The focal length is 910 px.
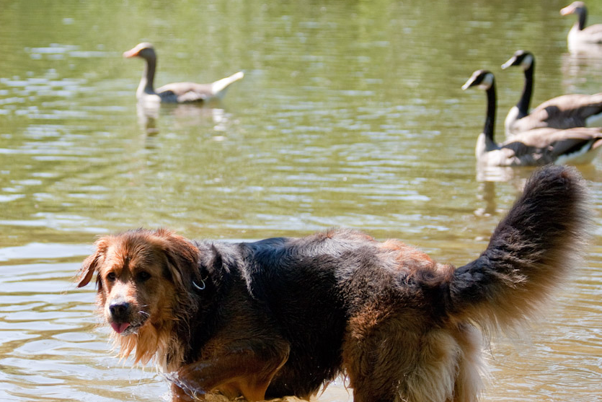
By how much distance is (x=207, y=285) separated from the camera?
19.5 ft

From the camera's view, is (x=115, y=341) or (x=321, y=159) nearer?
(x=115, y=341)

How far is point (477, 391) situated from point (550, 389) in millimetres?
845

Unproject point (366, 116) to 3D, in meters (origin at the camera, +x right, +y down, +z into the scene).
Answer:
(1.14, -1.46, 15.73)

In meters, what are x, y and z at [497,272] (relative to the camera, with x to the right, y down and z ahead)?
(1.15, 0.42, 5.29)

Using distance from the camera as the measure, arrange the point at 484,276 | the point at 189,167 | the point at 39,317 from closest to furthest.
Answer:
the point at 484,276 → the point at 39,317 → the point at 189,167

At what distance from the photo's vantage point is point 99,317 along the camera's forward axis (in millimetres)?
6064

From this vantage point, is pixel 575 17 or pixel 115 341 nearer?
pixel 115 341

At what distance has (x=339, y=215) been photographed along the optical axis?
10.3m

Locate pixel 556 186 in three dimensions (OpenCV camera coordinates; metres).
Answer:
(1.45, -0.08, 5.15)

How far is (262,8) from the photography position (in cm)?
2983

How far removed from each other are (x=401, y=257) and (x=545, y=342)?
2.01 m

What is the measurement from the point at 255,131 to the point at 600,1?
2242cm

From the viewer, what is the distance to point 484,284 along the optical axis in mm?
5311

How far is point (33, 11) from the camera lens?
2853 centimetres

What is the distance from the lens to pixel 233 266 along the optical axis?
6007 mm

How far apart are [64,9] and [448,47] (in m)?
13.0

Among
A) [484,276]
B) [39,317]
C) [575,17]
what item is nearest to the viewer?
[484,276]

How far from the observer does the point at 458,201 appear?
11.1 metres

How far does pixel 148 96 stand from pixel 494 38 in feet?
34.8

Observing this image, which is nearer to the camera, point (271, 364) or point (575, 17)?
point (271, 364)

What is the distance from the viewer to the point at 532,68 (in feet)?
53.6

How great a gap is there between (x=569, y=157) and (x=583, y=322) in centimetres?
628
